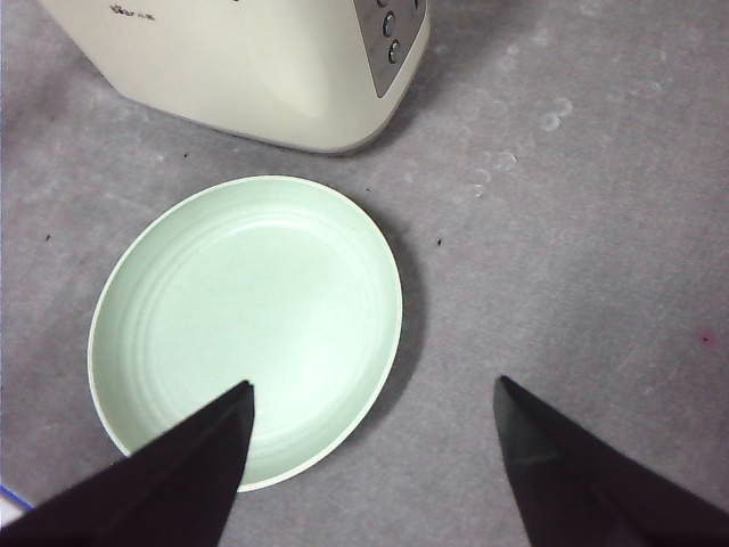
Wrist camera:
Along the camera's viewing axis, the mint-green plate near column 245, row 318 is 13.4 in out.
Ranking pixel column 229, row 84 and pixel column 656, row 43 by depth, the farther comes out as pixel column 656, row 43.
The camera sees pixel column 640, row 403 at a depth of 11.1 in.
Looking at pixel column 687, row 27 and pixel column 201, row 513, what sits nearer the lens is pixel column 201, row 513.
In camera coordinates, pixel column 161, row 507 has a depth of 3.1 in.
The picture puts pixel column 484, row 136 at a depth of 14.6 in.
